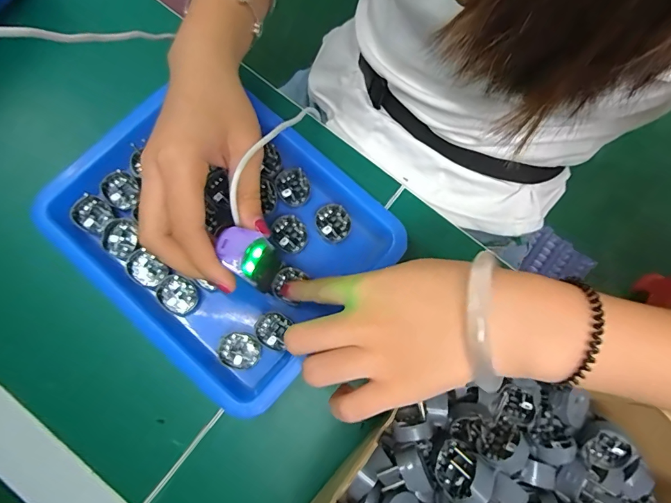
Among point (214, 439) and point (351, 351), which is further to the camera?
point (214, 439)

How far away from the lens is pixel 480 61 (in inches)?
6.88

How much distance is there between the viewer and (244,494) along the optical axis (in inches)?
11.00

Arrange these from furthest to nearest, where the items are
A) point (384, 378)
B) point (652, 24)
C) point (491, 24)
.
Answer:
point (384, 378) > point (491, 24) > point (652, 24)

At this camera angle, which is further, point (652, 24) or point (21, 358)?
point (21, 358)

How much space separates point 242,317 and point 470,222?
21.7cm

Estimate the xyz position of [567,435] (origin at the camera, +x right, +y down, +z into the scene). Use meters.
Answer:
(0.149, 0.119, 0.264)

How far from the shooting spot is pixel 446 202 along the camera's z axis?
0.367 metres

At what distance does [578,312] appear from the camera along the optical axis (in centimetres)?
18.1

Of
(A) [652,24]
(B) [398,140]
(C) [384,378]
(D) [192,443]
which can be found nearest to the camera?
(A) [652,24]

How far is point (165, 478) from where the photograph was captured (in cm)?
27.5

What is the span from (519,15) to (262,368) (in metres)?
0.249

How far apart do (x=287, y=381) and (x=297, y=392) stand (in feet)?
0.108

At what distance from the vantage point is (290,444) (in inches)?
11.38

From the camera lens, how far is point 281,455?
0.941ft

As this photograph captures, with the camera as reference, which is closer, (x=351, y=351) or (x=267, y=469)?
(x=351, y=351)

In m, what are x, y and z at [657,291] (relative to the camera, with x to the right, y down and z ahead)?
(0.760, 0.095, 0.968)

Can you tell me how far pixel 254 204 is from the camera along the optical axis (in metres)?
0.242

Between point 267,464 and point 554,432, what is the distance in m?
0.192

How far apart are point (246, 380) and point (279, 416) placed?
36 mm

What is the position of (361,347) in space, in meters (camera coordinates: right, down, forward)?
(0.014, 0.050, 0.214)

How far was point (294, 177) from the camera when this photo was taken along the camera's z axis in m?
0.314
